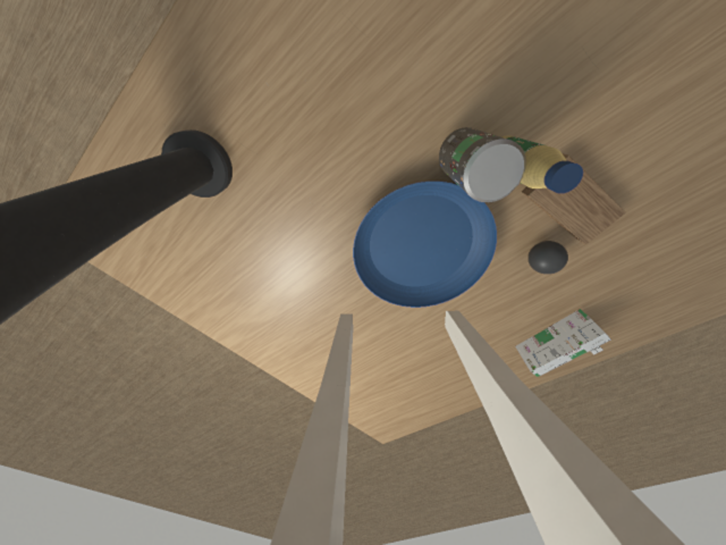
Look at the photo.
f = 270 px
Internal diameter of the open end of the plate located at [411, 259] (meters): 0.233
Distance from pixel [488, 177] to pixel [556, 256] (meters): 0.233
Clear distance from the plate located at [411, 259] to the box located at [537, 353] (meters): 0.243
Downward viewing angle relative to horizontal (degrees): 56
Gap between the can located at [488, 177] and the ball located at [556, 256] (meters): 0.172
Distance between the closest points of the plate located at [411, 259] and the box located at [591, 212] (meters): 0.057
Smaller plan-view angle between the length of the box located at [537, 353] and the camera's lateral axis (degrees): 49
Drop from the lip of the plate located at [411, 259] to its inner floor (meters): 0.028
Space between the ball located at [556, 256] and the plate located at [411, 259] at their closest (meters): 0.065
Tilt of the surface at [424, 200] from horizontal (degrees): 3
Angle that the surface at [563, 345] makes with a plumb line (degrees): 0
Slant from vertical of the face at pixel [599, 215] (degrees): 90
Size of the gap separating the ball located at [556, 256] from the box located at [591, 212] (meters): 0.022
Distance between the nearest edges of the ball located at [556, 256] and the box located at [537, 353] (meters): 0.168
